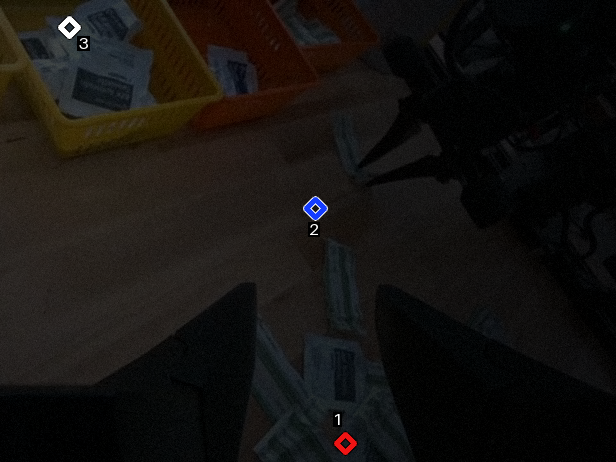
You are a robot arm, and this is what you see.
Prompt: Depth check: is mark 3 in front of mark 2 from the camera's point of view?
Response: yes

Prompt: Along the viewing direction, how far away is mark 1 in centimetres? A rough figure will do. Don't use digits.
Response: twenty-nine centimetres

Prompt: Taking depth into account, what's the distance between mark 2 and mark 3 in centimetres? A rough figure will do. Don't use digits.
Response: twenty-three centimetres

